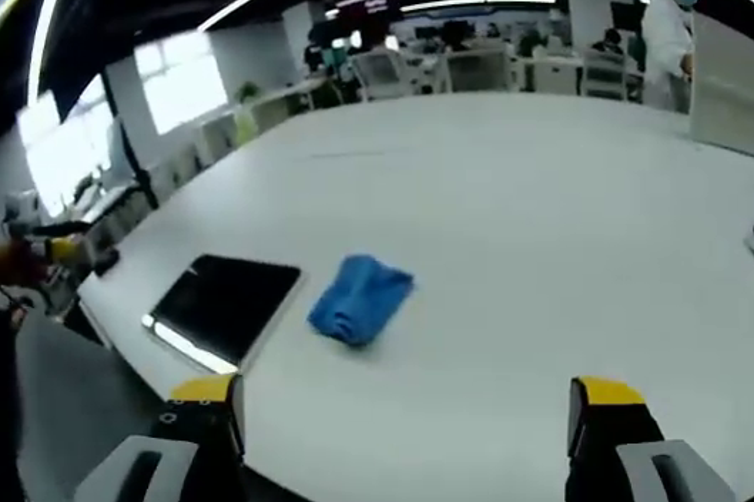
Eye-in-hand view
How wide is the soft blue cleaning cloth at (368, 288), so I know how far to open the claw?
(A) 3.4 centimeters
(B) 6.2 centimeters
(B) 6.2 centimeters

